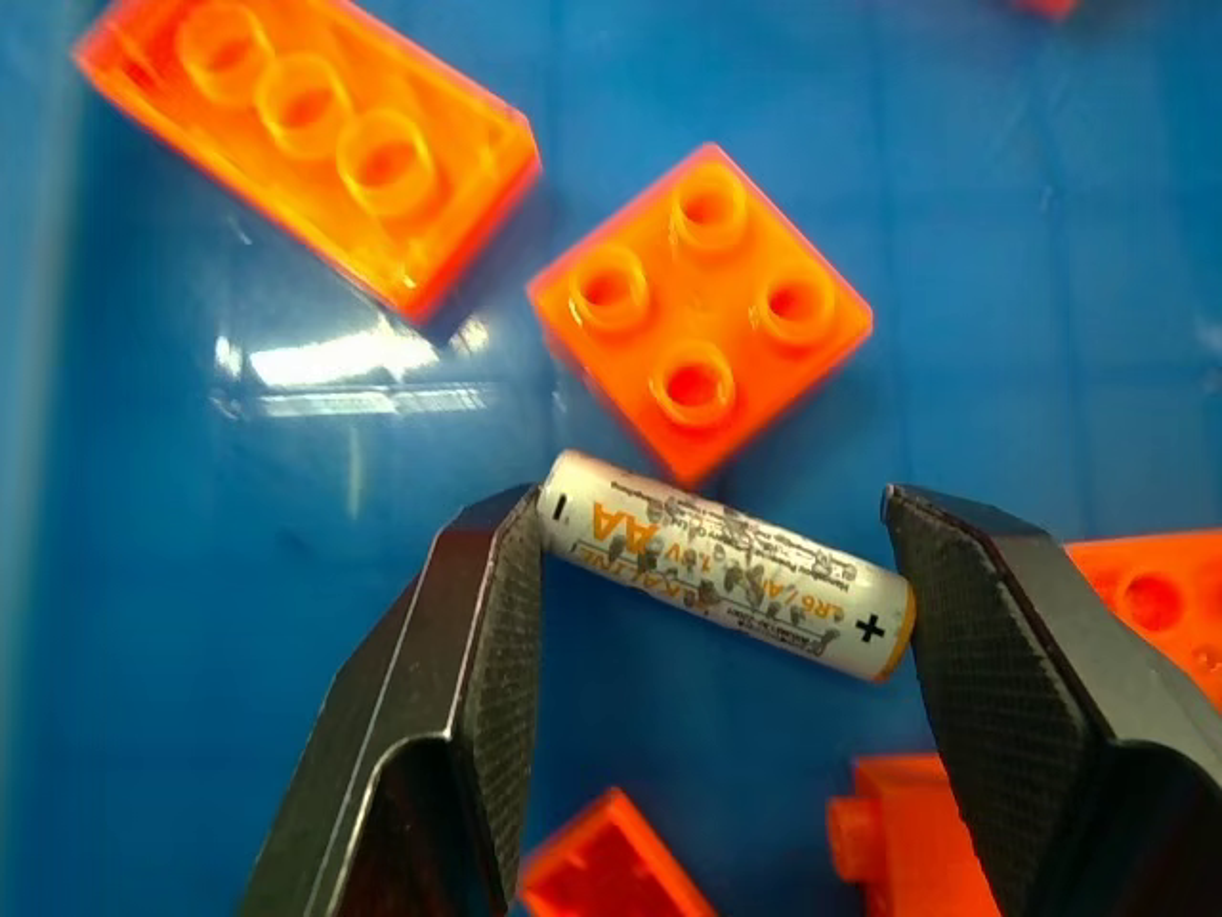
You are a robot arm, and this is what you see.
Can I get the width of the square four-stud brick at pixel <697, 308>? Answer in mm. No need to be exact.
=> I'd estimate 33 mm.
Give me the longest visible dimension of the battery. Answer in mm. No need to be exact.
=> 50 mm.
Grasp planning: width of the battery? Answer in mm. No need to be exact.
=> Something like 14 mm.
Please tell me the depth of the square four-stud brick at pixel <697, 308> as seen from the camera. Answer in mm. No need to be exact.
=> The square four-stud brick at pixel <697, 308> sits about 96 mm away.
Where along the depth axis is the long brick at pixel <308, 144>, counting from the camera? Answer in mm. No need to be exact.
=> Depth: 98 mm.
